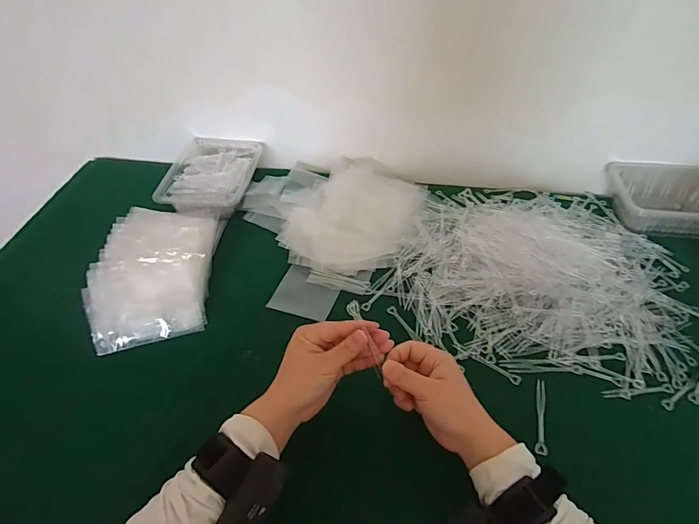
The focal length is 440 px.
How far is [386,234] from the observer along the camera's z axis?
650mm

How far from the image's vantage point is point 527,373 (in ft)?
1.619

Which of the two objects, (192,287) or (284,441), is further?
(192,287)

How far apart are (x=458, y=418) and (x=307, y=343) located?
15.9 centimetres

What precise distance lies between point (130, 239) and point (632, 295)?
2.167 ft

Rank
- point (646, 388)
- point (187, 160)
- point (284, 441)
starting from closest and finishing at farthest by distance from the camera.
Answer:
point (284, 441)
point (646, 388)
point (187, 160)

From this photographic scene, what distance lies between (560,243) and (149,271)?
0.527m

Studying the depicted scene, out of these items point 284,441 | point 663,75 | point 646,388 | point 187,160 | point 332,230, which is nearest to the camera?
point 284,441

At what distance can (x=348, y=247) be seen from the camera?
630 mm

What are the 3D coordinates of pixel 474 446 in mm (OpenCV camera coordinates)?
(112, 166, 386)

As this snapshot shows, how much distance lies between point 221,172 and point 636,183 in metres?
0.676

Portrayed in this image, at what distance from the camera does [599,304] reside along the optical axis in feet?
1.767

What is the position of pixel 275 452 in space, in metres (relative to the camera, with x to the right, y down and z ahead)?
(-0.067, 0.174, 0.401)

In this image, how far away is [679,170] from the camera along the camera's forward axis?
0.676m

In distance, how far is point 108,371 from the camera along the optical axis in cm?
72.3

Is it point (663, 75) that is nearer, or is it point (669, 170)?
point (669, 170)

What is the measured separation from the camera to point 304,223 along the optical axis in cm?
64.7

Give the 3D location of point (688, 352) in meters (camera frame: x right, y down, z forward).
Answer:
(0.408, 0.109, 0.505)

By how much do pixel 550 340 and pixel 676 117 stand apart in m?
0.828

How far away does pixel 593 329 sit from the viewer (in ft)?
1.720

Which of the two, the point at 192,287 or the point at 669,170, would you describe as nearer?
the point at 192,287

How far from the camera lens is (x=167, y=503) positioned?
0.355m

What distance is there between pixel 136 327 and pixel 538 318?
493 mm
